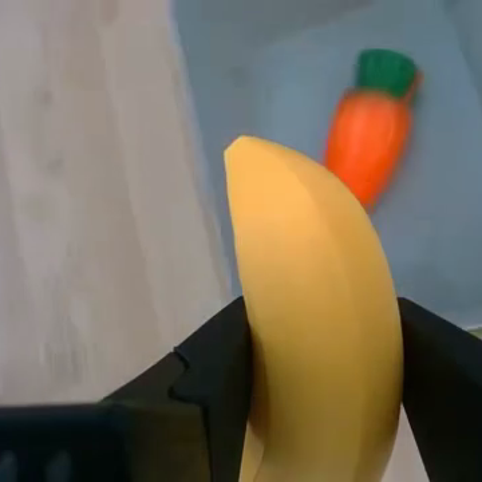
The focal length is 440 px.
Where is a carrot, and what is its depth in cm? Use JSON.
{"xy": [370, 129], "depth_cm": 20.2}
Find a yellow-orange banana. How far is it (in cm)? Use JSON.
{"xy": [312, 296], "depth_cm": 7.8}
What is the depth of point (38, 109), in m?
0.30
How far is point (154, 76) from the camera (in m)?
0.28
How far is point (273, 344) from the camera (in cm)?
8.1
